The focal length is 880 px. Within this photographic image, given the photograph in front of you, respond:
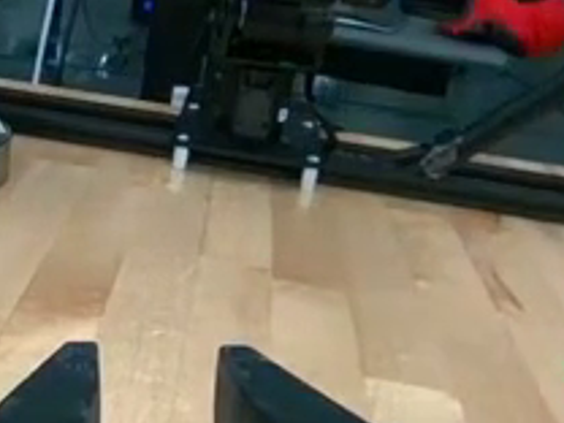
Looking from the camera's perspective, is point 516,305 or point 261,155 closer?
point 516,305

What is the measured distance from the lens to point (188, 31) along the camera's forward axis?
1.162 m

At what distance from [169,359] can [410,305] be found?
0.188 meters

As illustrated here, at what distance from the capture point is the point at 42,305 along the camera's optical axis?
0.480 meters

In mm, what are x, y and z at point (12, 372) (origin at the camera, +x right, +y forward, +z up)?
(-131, 412, -79)

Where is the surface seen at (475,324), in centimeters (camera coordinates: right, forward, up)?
(11.4, 58.0, -7.0)

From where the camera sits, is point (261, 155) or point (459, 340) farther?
point (261, 155)

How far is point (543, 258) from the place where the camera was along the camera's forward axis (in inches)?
28.20

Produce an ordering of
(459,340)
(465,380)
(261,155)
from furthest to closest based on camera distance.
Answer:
1. (261,155)
2. (459,340)
3. (465,380)

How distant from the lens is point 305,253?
0.633 meters

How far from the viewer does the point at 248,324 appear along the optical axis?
514 mm

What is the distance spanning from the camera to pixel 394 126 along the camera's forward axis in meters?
0.950

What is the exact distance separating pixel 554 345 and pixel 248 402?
1.691 ft

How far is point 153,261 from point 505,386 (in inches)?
8.50

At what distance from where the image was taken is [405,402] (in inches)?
18.60

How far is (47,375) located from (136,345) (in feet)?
1.240

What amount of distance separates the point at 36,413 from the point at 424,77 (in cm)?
113.4

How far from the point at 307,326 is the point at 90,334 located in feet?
0.431

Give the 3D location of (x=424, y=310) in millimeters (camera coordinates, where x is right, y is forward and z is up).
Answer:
(84, 581, -62)

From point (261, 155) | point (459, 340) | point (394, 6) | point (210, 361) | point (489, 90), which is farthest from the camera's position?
point (489, 90)

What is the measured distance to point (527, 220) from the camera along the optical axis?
793 millimetres

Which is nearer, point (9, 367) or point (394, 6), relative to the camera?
point (9, 367)

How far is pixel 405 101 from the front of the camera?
46.94 inches
